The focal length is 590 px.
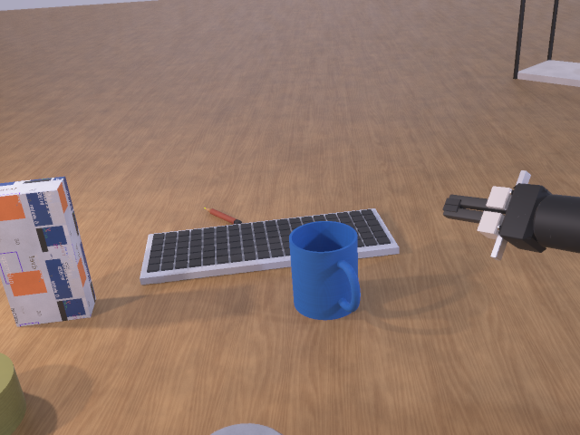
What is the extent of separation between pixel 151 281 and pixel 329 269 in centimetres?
26.5

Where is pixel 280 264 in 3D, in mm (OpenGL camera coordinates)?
(-13, -64, -805)

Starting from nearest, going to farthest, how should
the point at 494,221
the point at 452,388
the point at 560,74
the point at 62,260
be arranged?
the point at 494,221 → the point at 452,388 → the point at 62,260 → the point at 560,74

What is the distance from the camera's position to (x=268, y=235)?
865mm

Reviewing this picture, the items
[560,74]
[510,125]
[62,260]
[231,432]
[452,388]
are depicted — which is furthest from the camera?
[560,74]

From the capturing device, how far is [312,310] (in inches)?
27.33

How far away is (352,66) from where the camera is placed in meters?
1.96

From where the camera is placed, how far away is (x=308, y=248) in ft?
2.42

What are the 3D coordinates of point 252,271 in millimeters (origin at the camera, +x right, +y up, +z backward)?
(-52, -74, -804)

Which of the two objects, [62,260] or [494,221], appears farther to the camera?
[62,260]

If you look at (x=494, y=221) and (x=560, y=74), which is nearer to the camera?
(x=494, y=221)

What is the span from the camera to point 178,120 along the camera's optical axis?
150.8cm

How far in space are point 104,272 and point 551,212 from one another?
600 millimetres

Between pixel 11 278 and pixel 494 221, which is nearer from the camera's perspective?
pixel 494 221

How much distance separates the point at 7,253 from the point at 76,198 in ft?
1.38

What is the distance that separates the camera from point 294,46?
2380 millimetres

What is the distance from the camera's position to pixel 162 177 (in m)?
1.16

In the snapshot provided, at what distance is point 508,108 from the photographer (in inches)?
55.79

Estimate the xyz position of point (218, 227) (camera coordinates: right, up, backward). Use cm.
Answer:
(-10.9, -1.5, -90.0)

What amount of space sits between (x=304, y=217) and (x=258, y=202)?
5.12 inches

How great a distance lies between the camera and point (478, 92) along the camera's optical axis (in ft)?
5.12

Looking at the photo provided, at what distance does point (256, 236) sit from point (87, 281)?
24.8 cm

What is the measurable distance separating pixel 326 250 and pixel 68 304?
0.33m
